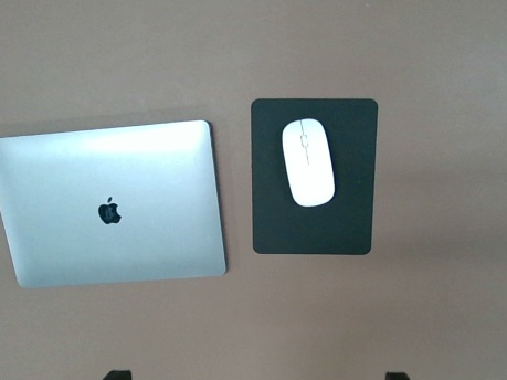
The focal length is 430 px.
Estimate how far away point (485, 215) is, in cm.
58.3
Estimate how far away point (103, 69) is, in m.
0.548
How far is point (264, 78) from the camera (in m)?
0.548
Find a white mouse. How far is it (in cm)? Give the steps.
Pixel: (305, 141)
Edge pixels: (300, 120), (316, 206)
Apparent size = √((316 - 300)² + (206 - 120)²) = 87 px
Actual size ≈ 11.1 cm
Depth = focal length × actual size / apparent size = 430 × 11.1 / 87 = 54.9 cm
